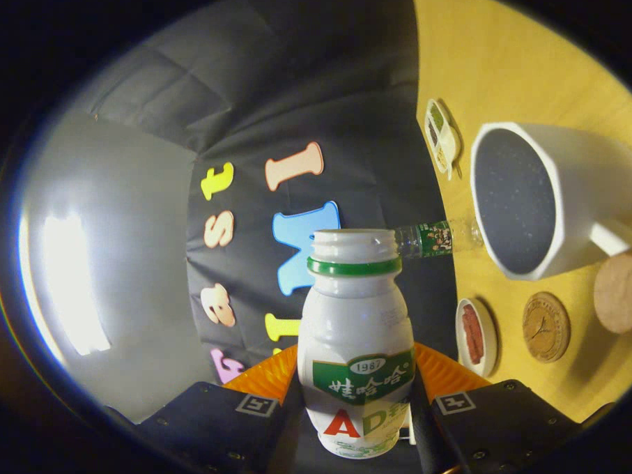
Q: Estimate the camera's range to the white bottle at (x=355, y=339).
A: I'd estimate 7.9 cm.
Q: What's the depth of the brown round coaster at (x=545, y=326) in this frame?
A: I'd say 11.6 cm.
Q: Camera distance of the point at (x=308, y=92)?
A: 84.9 cm.
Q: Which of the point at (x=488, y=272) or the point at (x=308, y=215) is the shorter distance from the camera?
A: The point at (x=488, y=272) is nearer the lens.
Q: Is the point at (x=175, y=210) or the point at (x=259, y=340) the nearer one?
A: The point at (x=259, y=340) is closer.
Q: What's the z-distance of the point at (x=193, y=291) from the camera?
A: Roughly 109.7 cm from the viewpoint.
